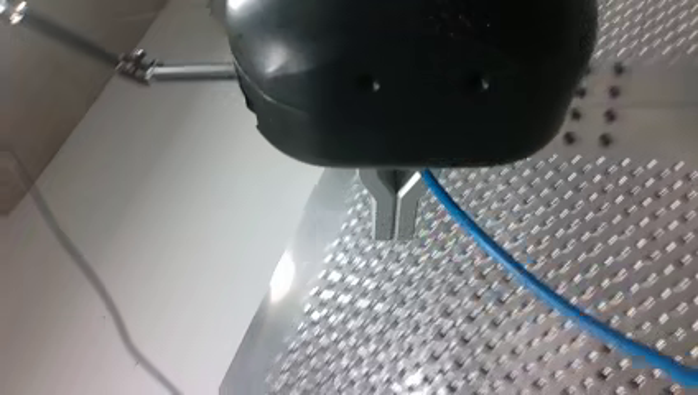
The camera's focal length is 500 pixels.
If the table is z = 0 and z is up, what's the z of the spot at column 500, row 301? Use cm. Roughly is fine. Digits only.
0

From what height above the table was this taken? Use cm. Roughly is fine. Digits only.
38

